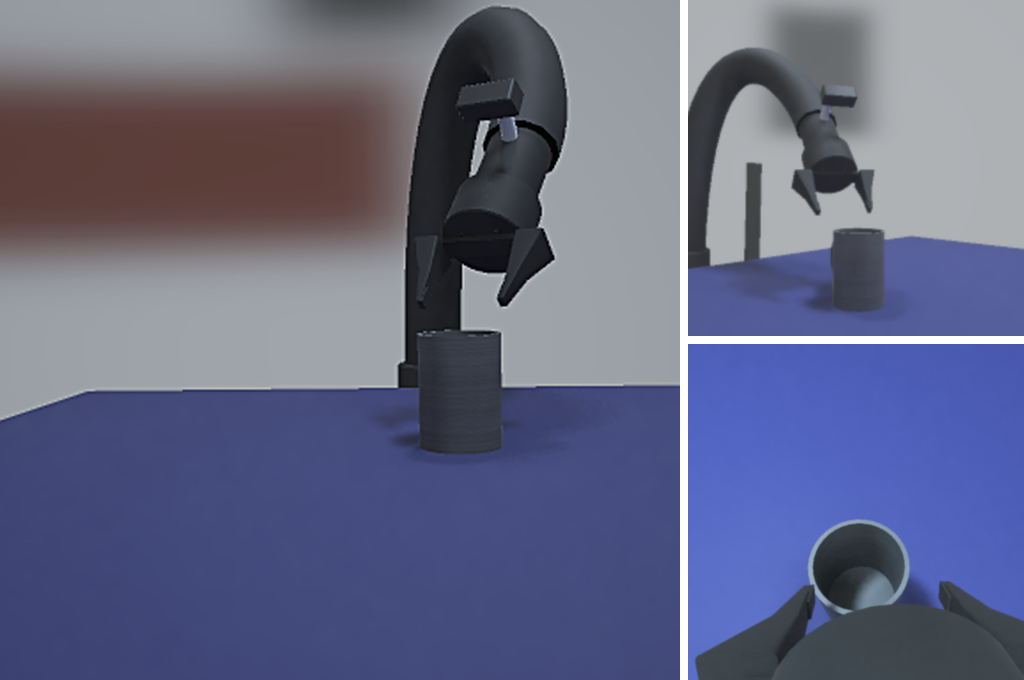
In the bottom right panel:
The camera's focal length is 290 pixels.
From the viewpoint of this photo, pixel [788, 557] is 291 mm away.
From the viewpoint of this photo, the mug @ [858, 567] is 278 mm away.
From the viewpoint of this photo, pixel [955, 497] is 320 mm away.
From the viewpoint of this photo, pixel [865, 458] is 355 mm away.
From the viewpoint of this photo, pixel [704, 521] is 317 mm away.
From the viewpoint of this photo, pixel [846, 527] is 207 mm away.
